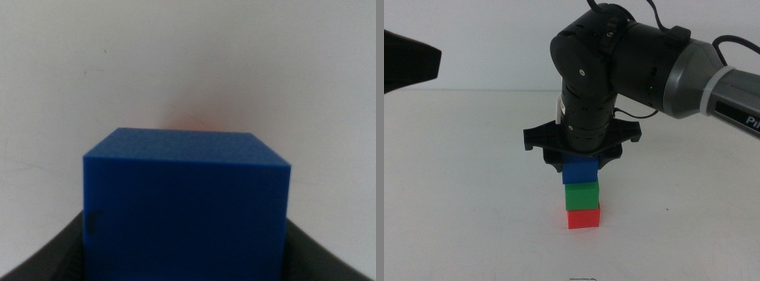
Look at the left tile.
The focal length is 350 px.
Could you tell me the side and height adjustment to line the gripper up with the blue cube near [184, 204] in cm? 0.1 to the right; 2.2 up
